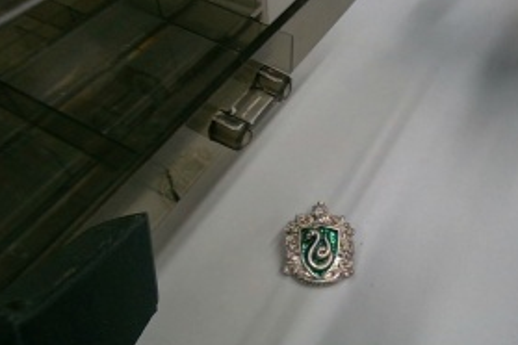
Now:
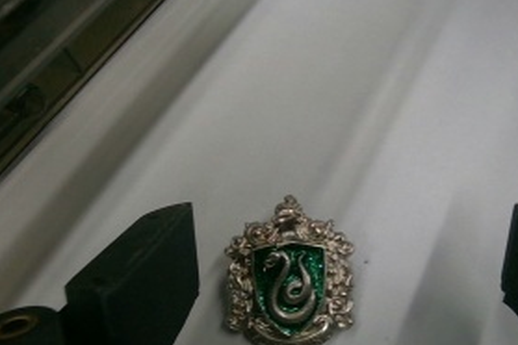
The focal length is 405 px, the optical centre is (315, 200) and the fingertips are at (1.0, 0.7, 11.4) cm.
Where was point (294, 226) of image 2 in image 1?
[322, 217]
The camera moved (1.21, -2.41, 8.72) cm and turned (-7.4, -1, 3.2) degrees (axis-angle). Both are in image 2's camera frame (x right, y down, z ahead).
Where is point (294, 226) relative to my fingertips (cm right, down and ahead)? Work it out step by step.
Same point in image 1: (322, 217)
Lens distortion: small
Corrected for the turn = (322, 217) rotated by (7.4, 1, -3.2) degrees = (329, 164)
Parallax in y = 164 − 226 = -62 px
Pixels from centre = 164 − 200 = -36 px
Depth = (focal length × move down − pixels from centre × move ahead) ÷ parallax = (405 × (-2.41) − (-36) × 8.72) ÷ (-62) = (-976.05 − (-313.92)) ÷ (-62) = -662.13 ÷ (-62) = 10.7 cm
Right of the camera = (x − centre x) × depth ÷ focal length = (294 − 315) × 10.7 ÷ 405 = -0.6 cm
Down from the camera = (y − centre y) × depth ÷ focal length = (226 − 200) × 10.7 ÷ 405 = 0.7 cm
From the fingertips = (right, down, depth) − fingertips = (-0.6, 0.7, 10.7) − (1.0, 0.7, 11.4) = (-1.6, 0.0, -0.7) cm
Would closing now pinch that exact spot? yes
